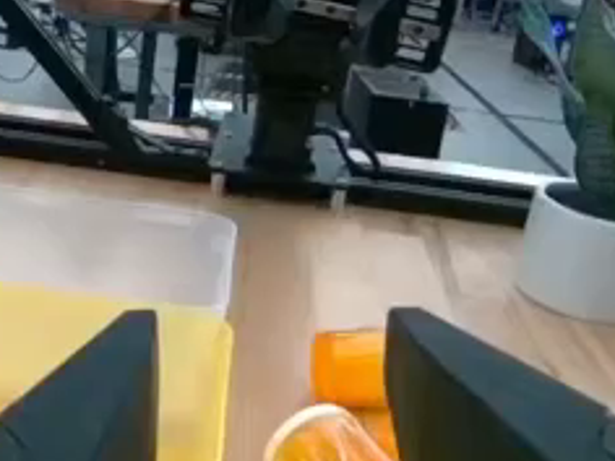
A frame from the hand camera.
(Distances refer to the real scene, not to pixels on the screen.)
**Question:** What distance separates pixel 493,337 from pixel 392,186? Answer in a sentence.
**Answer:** It comes to 248 millimetres.

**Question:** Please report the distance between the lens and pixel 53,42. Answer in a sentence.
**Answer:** I'd estimate 728 millimetres.

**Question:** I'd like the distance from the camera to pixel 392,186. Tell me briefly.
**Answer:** Estimated at 782 millimetres.

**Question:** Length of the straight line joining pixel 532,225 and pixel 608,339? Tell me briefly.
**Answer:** Around 96 millimetres, point to point.

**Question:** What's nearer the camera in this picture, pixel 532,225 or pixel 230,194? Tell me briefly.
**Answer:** Should be pixel 532,225.

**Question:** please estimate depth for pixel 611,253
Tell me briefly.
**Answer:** Depth: 595 millimetres.

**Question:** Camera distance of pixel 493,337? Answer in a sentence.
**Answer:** The depth is 564 millimetres.

